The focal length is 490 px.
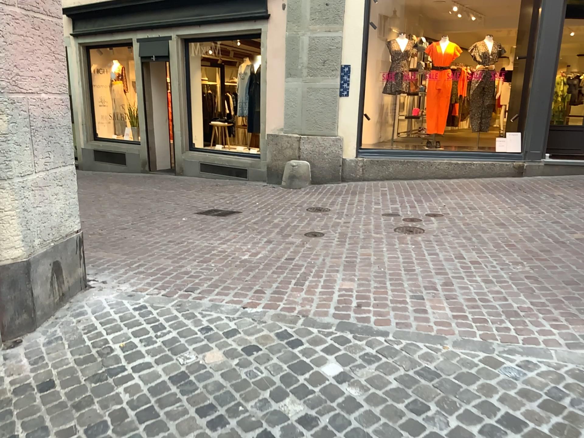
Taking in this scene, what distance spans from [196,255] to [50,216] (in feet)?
4.66

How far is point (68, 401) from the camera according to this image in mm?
2193

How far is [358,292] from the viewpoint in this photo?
10.7 feet

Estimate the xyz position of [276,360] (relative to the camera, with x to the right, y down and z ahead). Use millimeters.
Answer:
(-56, 709, 2451)

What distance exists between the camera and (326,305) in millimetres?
3061

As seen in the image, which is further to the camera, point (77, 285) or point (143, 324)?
point (77, 285)

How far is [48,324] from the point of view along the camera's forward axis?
2883mm

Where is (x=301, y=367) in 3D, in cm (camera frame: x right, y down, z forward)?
(7, 72, 238)

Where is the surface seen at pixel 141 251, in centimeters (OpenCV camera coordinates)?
(-130, 28, 434)

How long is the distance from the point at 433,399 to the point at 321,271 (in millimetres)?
1685

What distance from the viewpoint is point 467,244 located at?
169 inches

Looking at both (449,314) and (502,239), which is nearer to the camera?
(449,314)

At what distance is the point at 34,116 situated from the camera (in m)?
2.75

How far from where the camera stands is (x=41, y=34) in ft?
9.08

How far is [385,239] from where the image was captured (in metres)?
4.55

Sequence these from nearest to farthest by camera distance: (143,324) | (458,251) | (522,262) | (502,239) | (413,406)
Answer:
(413,406) < (143,324) < (522,262) < (458,251) < (502,239)

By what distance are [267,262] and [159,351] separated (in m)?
1.51

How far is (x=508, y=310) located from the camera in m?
2.91

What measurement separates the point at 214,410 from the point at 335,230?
3030 millimetres

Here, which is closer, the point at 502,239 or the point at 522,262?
the point at 522,262

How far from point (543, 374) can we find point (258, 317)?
4.98 feet

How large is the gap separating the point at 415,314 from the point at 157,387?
4.95 ft

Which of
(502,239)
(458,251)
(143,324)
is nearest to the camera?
(143,324)
